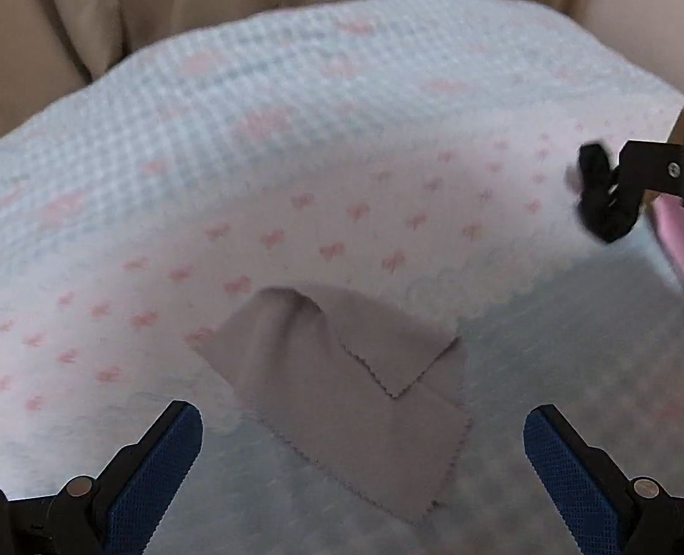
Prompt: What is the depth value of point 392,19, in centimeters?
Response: About 45.8 cm

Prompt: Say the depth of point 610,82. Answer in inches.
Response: About 17.6 in

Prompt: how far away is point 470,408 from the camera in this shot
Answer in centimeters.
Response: About 17.0 cm

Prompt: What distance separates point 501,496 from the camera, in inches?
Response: About 5.6 in

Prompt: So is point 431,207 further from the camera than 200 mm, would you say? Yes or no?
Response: Yes

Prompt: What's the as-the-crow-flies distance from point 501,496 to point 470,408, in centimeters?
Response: About 4.6 cm

